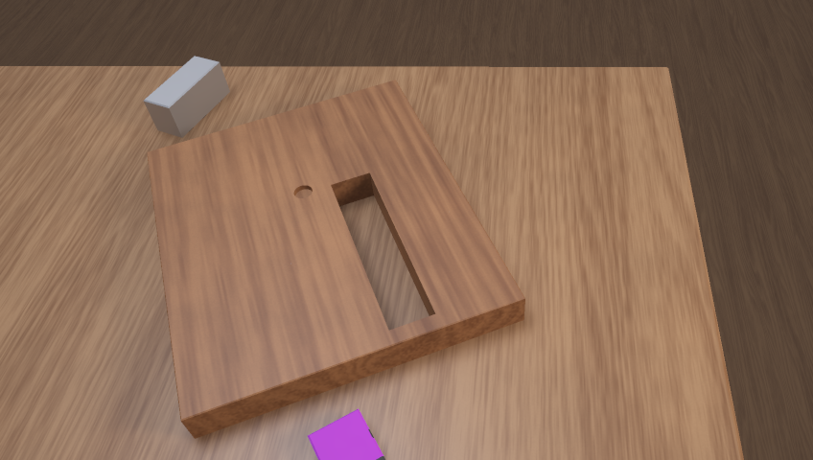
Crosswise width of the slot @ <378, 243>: 2 centimetres
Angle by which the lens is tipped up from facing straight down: 42°
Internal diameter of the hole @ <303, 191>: 1 centimetre
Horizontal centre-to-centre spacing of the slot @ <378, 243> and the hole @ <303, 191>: 6 centimetres
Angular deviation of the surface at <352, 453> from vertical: 90°
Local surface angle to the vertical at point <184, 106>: 0°
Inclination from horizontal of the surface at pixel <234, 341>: 0°
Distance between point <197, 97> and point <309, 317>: 20 centimetres
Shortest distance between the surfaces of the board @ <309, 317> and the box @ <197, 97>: 3 centimetres
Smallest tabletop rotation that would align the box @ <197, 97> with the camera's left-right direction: 63°
